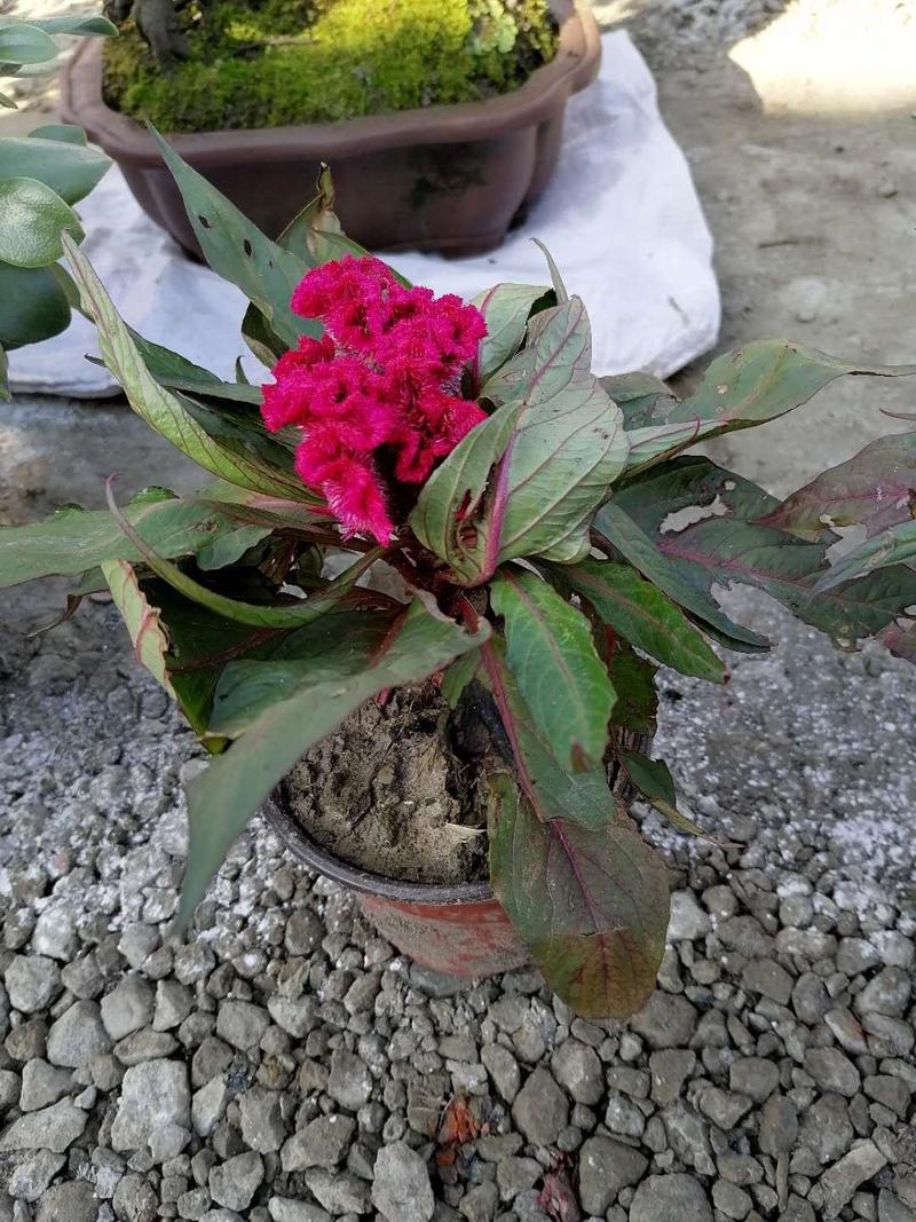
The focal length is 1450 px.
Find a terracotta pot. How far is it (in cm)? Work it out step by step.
Location: (424, 908)
Endpoints: (262, 813), (527, 948)
Apparent span = √((527 − 262)² + (948 − 813)²) = 297 px
Real span ≈ 12.2 cm
Depth = focal length × real span ÷ apparent span = 1450 × 12.2 ÷ 297 = 59.6 cm
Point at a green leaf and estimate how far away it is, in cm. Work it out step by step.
Location: (574, 873)
Endpoints: (487, 645), (629, 1012)
Apparent span = √((629 − 487)² + (1012 − 645)²) = 394 px
Real span ≈ 14.2 cm
Depth = focal length × real span ÷ apparent span = 1450 × 14.2 ÷ 394 = 52.3 cm
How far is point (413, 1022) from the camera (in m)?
0.648
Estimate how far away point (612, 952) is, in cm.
52.6
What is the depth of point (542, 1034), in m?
0.641
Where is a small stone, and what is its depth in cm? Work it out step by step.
Location: (150, 1102)
Endpoints: (115, 1149), (182, 1062)
Apparent span = √((182 − 115)² + (1149 − 1062)²) = 110 px
Real span ≈ 4.7 cm
Depth = focal length × real span ÷ apparent span = 1450 × 4.7 ÷ 110 = 62.0 cm
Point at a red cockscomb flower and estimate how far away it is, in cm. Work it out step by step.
Location: (373, 385)
Endpoints: (352, 531), (388, 268)
Apparent span = √((388 − 352)² + (531 − 268)²) = 265 px
Real span ≈ 8.7 cm
Depth = focal length × real span ÷ apparent span = 1450 × 8.7 ÷ 265 = 47.6 cm
